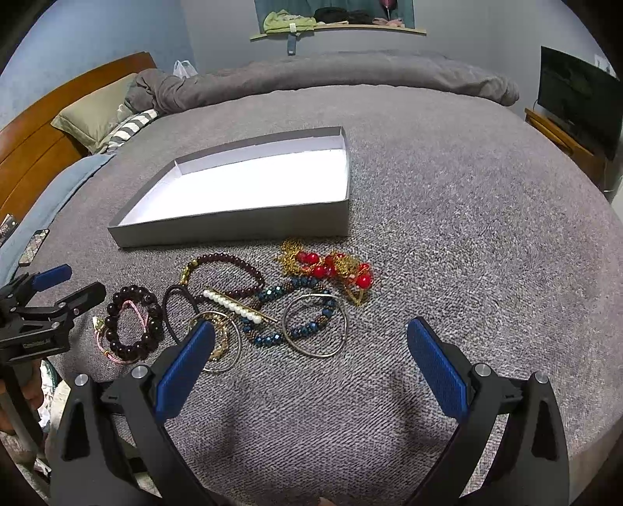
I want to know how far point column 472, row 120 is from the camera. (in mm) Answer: approximately 387 mm
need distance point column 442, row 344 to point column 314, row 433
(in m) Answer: approximately 0.098 m
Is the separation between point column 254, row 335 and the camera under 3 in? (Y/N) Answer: N
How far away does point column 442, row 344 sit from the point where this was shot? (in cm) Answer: approximately 8.1 cm
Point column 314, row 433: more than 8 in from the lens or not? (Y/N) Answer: N
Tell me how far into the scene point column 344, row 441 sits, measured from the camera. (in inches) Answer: approximately 4.4 in
